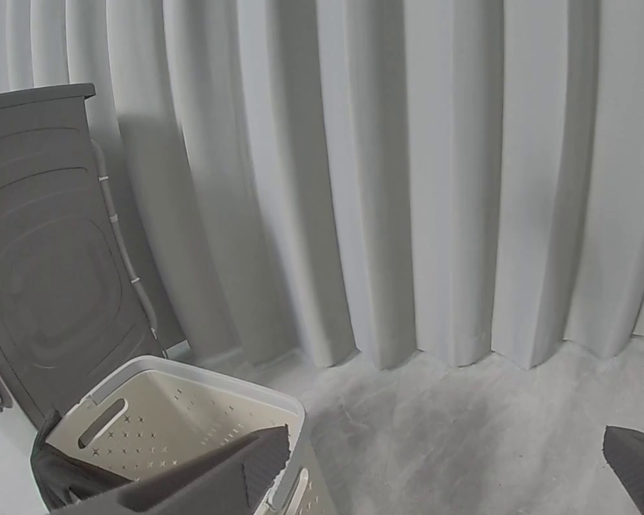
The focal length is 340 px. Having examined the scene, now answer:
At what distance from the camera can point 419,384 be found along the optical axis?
84.2 cm

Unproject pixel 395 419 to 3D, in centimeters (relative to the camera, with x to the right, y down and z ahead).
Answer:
(15.6, 38.8, 75.7)

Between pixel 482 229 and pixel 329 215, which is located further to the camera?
pixel 329 215

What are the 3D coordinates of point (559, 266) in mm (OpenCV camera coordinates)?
(531, 22, 646)

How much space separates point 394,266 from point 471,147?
32.8 cm

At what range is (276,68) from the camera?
0.662 metres

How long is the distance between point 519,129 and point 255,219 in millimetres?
670

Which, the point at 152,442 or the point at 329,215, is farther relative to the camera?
the point at 329,215

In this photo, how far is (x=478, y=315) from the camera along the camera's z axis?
77.8 cm

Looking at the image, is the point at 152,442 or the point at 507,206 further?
the point at 507,206

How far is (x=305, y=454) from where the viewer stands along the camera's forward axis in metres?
0.392

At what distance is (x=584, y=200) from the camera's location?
0.623 m

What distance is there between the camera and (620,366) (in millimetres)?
660

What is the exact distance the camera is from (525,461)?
0.547 meters

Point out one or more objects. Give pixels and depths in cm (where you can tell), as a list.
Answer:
- curtain (463, 85): 57.0 cm
- machine (33, 243)
- basket (150, 372): 57.7 cm

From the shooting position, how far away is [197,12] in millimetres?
692

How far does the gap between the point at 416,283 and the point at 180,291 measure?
67.5cm

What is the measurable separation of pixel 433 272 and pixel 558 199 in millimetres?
332
